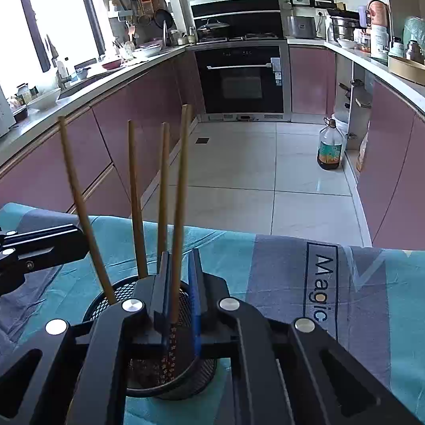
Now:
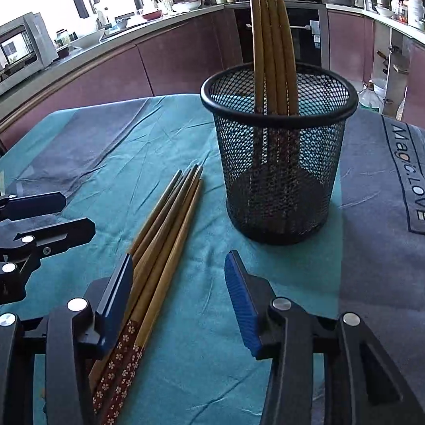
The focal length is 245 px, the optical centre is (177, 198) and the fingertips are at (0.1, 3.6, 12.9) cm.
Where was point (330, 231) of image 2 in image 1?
[213, 391]
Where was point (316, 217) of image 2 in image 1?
[203, 376]
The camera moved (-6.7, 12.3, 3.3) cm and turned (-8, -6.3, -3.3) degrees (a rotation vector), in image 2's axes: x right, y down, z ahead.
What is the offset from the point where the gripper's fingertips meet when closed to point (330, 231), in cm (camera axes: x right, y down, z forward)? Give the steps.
Same point in image 1: (213, 391)
Lens distortion: too large to triangulate
Estimated depth ≈ 15.0 cm
Right of the camera ≈ 11.0 cm
Down from the camera ≈ 2.4 cm
Offset = (right, down, depth) - fingertips = (11.0, 2.4, 15.0) - (0.1, 3.6, 12.9) = (10.9, -1.2, 2.1) cm
Between the fingers? no
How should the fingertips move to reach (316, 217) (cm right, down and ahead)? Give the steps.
Same point in image 1: (203, 376)
Lens distortion: too large to triangulate
Estimated depth ≈ 14.3 cm
Right of the camera ≈ 9.2 cm
Down from the camera ≈ 1.2 cm
Offset = (right, down, depth) - fingertips = (9.2, 1.2, 14.3) - (0.1, 3.6, 12.9) = (9.1, -2.4, 1.4) cm
Between the fingers? no
